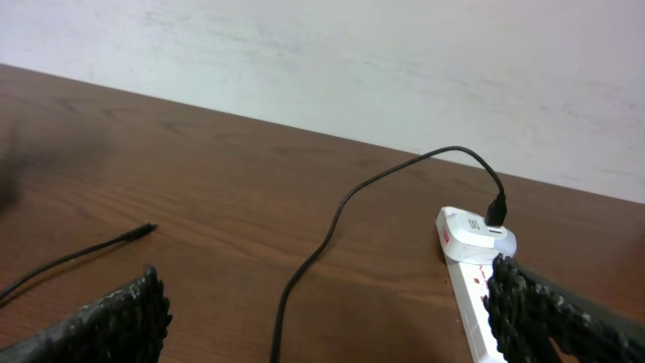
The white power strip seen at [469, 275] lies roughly 27.6 cm from the fingertips.
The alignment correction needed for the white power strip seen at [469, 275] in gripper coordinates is 14.6 cm right and 14.8 cm down.
